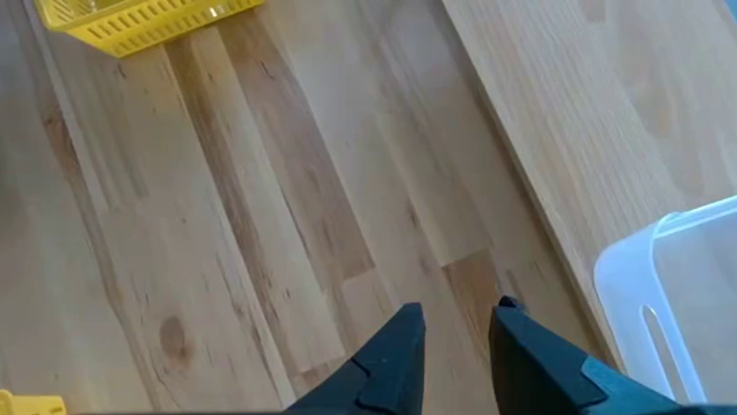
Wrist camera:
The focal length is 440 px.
gripper lateral delta to the yellow basket at [121, 26]: Left by 22.0 cm
Image up/down needed from the tool axis for the yellow basket at [121, 26]: Up
the yellow basket at [121, 26] forward distance from tips along the tool axis: 24.6 cm
